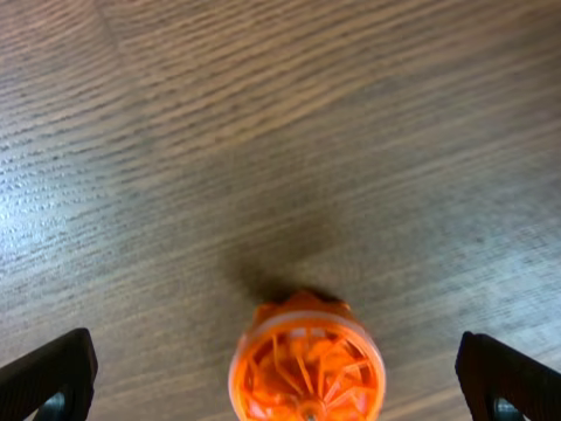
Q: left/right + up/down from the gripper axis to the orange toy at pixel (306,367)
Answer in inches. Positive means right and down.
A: 0.3, 0.9
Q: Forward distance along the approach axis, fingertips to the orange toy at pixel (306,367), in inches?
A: 0.6
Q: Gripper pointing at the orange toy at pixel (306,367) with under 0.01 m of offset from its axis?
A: no
